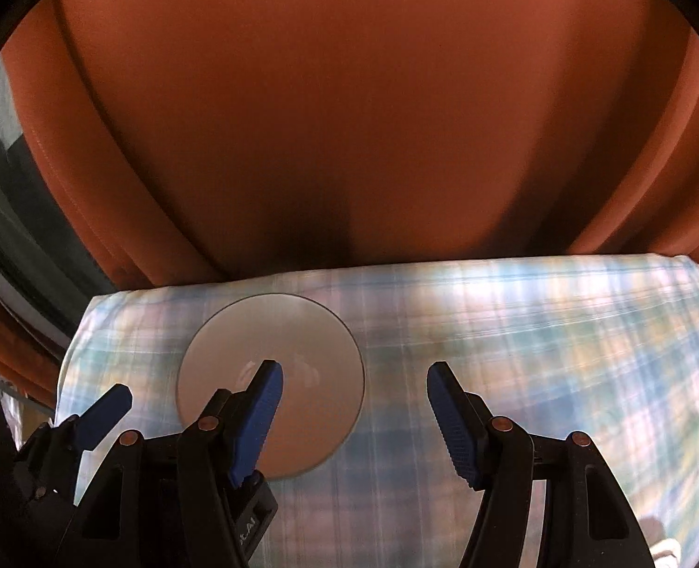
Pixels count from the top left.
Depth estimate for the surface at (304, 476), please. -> approx. 17.9 cm
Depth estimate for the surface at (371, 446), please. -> approx. 19.2 cm
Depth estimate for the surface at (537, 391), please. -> approx. 20.3 cm
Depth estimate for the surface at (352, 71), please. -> approx. 14.0 cm
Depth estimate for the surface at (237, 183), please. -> approx. 20.4 cm
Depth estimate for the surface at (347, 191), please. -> approx. 22.8 cm
